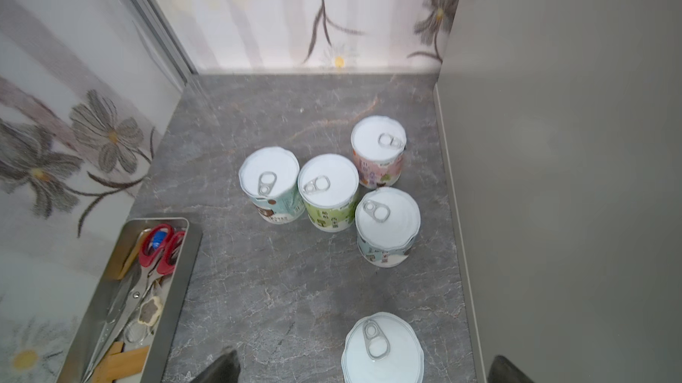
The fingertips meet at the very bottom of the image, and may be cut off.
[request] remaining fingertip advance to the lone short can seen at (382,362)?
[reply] About 3.4 inches
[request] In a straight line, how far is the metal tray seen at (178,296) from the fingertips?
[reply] About 11.9 inches
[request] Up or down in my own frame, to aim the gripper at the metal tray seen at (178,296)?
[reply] Down
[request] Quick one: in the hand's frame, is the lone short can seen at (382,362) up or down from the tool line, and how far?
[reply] Down: 4.7 inches
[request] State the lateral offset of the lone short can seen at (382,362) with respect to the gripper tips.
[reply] Right: 0.8 inches
